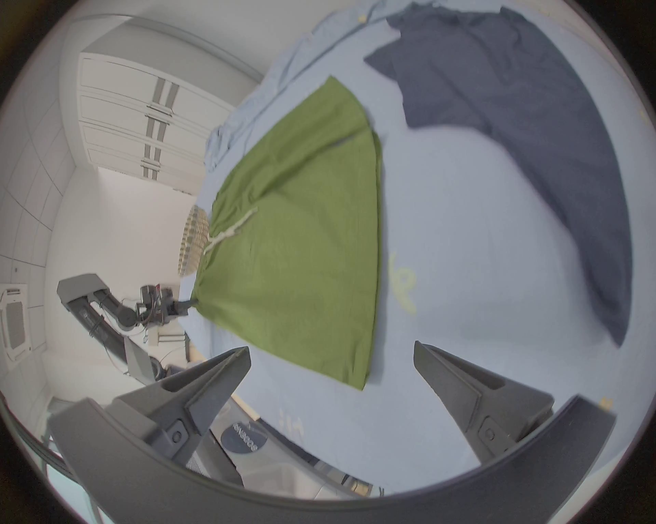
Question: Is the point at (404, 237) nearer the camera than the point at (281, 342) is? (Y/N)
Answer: Y

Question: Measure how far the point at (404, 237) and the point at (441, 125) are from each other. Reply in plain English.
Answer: Going straight from the point at (404, 237) to the point at (441, 125) covers 0.124 m.

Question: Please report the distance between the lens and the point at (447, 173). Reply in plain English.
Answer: Looking through the camera, the point at (447, 173) is about 0.125 m away.

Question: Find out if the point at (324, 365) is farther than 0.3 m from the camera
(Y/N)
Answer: N

